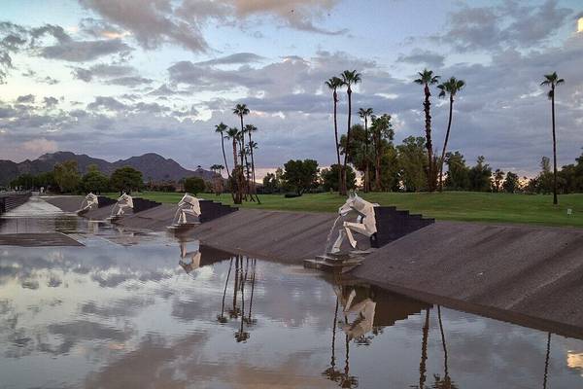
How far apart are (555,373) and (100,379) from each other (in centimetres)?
745

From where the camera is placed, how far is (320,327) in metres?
13.2

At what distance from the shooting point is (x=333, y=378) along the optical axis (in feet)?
31.1

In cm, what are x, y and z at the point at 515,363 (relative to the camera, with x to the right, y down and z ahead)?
(402, 303, 1047)

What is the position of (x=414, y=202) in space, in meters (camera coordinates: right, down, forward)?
(12.29, 0.83, 58.31)

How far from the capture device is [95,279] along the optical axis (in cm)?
1972

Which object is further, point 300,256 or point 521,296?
point 300,256

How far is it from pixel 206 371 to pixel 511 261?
11957 mm

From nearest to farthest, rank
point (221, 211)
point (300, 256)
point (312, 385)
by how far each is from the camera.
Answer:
point (312, 385)
point (300, 256)
point (221, 211)

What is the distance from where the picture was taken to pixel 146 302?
15578 millimetres

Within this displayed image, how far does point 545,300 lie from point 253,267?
12345mm

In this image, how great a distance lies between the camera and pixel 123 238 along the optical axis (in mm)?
37781

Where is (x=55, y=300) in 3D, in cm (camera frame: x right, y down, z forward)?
(-642, 287, 1590)

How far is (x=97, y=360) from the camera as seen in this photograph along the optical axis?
33.3 ft

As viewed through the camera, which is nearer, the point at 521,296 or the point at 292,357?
the point at 292,357

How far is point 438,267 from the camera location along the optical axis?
19.9m

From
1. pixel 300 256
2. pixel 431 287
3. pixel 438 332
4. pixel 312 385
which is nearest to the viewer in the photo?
pixel 312 385

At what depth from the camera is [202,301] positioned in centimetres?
1606

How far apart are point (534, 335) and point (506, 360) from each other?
225 cm

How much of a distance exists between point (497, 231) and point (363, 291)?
22.0 feet

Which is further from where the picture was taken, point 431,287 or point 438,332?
point 431,287

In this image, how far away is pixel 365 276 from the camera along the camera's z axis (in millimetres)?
21406

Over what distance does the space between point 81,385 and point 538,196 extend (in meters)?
68.4
